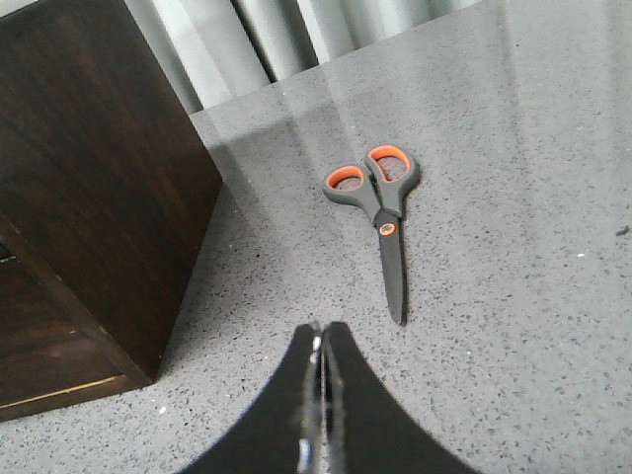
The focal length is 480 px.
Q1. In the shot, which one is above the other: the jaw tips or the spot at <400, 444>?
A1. The jaw tips

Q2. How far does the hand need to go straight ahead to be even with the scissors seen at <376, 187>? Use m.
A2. 0.281 metres

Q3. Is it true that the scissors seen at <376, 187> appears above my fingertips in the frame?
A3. Yes

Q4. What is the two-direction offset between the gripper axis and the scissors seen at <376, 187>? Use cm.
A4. Right by 5.0 centimetres, then down by 3.7 centimetres

